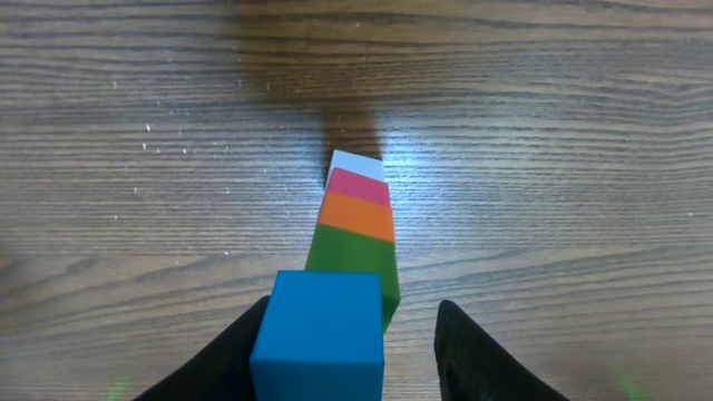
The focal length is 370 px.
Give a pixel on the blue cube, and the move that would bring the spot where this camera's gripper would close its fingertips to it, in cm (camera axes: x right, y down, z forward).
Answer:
[320, 335], offset (-0.8, -0.3, -2.3)

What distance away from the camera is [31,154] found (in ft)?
0.62

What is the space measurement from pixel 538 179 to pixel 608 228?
55 millimetres

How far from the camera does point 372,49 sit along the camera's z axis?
0.16 m

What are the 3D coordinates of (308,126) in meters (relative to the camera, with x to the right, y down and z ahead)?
(-0.023, -0.038, 0.178)

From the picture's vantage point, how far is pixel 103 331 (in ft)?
0.82

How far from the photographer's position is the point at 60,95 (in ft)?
0.57

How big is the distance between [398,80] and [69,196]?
187mm

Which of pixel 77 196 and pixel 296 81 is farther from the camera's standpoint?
pixel 77 196

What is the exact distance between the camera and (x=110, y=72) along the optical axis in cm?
16.8

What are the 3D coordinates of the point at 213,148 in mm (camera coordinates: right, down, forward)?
(-72, -28, 185)

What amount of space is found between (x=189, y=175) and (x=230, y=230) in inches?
1.47

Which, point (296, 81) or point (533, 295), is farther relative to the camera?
point (533, 295)

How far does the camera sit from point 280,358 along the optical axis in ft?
0.23

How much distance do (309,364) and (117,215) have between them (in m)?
0.18

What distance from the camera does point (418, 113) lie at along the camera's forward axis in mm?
174

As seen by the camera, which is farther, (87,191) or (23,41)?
(87,191)

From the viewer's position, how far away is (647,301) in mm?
227
